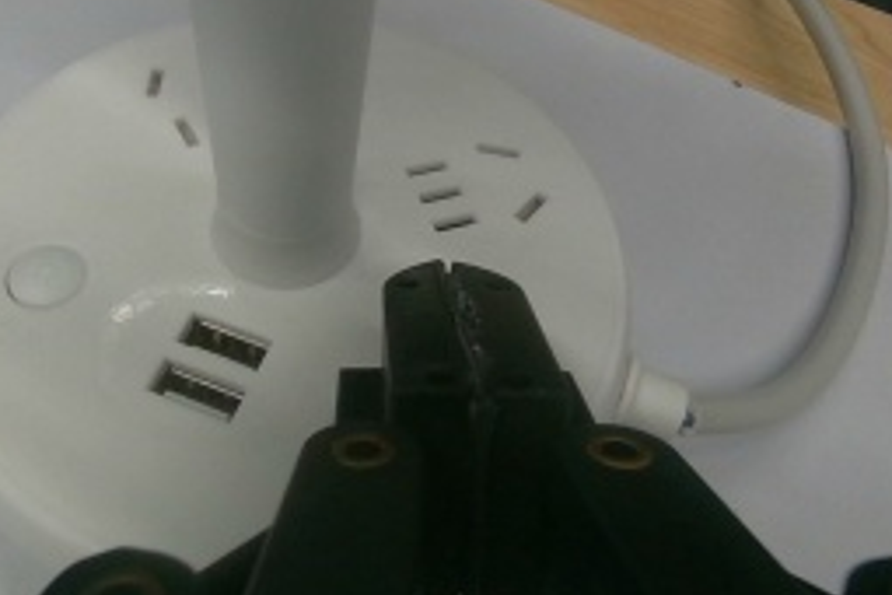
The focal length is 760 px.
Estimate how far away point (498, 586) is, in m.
0.078
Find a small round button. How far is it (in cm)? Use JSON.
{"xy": [43, 278], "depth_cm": 11.8}
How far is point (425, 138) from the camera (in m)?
0.140
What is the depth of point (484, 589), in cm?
7.9
